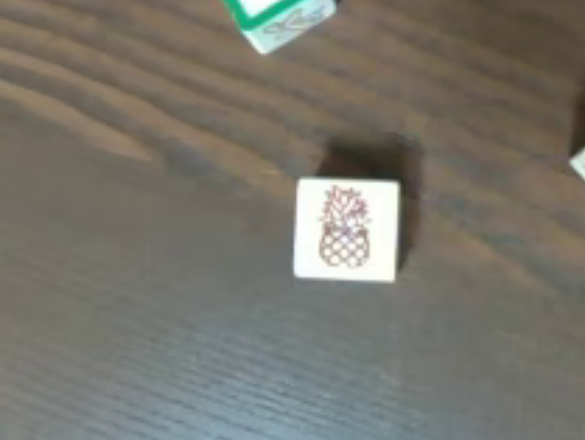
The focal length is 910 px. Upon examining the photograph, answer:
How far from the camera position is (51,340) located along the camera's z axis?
31.4 cm

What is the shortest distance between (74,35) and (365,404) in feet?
0.520

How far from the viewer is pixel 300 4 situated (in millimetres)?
276

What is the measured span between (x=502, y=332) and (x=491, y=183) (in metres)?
0.048

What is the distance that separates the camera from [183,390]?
12.08 inches

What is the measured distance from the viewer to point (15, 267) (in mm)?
317

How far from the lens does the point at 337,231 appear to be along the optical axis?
27.0 cm

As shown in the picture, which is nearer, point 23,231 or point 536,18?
point 536,18

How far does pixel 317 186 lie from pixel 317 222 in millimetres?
11

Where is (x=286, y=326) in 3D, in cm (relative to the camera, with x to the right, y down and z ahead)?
(-0.1, 3.5, 30.2)

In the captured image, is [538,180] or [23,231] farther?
[23,231]

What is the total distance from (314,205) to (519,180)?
0.071 m

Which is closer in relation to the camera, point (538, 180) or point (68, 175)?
point (538, 180)

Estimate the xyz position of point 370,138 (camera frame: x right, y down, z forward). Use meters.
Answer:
(0.027, -0.027, 0.300)

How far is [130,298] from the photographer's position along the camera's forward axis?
12.23 inches

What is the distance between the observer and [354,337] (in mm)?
299

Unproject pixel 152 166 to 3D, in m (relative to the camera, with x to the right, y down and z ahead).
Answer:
(-0.046, -0.018, 0.311)

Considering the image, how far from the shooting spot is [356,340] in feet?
0.980

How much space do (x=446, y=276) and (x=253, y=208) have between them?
2.66 inches

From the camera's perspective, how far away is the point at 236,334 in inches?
12.00

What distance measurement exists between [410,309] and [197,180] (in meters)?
0.083
